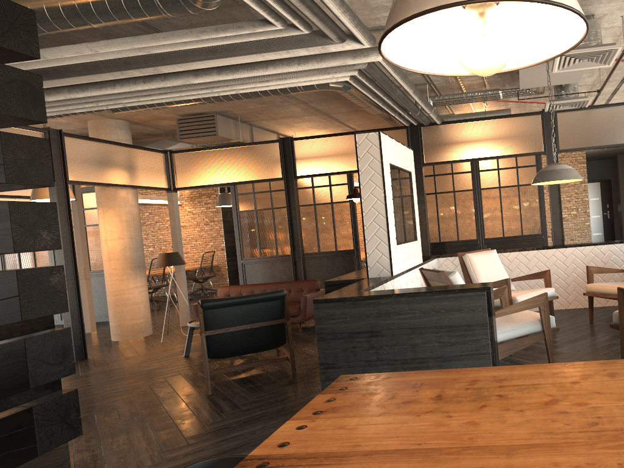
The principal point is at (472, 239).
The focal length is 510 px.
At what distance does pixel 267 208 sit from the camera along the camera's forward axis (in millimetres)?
8833

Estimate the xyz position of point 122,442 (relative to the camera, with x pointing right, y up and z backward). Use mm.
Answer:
(-2301, -1337, -3339)

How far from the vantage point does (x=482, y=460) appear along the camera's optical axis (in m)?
0.98

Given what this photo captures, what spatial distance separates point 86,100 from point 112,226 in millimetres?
2881

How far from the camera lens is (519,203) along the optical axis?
27.5 ft

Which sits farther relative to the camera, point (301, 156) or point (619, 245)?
point (301, 156)

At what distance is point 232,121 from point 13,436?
18.5 ft

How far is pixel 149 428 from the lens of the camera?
3556mm

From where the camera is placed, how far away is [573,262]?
21.6 feet

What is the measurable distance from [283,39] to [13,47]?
1.59 metres

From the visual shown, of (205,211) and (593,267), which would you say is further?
(205,211)

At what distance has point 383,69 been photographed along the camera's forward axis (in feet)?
19.4

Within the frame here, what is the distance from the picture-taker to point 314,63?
438 centimetres

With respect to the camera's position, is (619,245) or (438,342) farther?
(619,245)

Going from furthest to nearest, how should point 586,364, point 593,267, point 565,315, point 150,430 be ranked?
point 565,315 → point 593,267 → point 150,430 → point 586,364

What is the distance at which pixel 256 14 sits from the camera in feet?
13.7

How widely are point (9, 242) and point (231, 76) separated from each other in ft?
7.43

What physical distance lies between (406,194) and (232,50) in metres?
2.06

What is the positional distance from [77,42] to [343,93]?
232cm

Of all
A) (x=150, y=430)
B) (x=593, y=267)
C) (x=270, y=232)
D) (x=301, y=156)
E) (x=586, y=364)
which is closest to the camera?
(x=586, y=364)

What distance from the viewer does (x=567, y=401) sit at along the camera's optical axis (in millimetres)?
1250

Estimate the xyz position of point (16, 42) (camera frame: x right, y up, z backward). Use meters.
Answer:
(-2.64, 1.13, -2.93)

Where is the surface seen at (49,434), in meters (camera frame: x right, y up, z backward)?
(-2.45, -1.14, -2.94)
